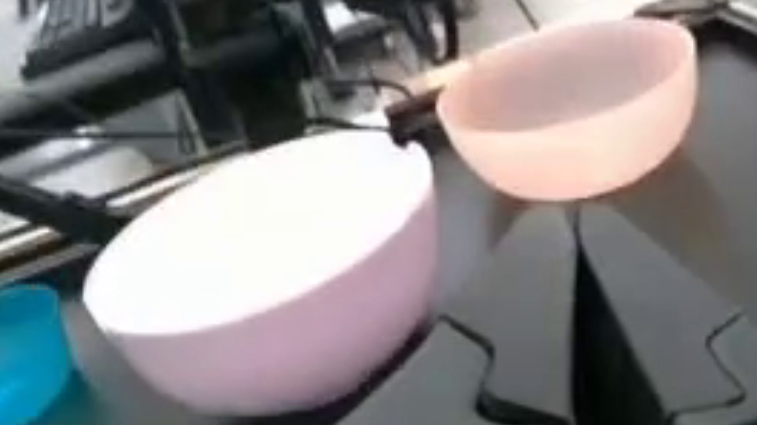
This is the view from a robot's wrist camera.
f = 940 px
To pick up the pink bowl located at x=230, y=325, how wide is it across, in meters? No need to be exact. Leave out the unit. 0.15
